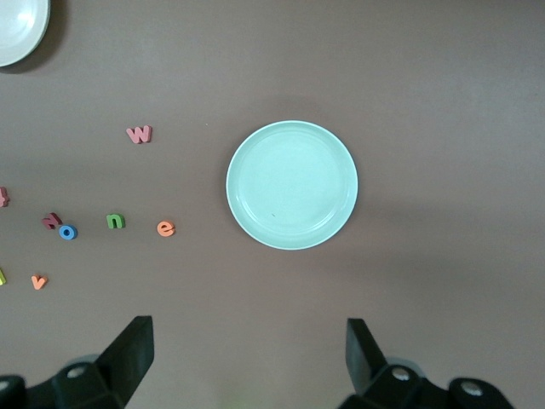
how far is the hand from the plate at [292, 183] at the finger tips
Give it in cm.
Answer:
36.7 cm.
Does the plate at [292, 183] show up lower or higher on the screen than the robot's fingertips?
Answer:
Higher.
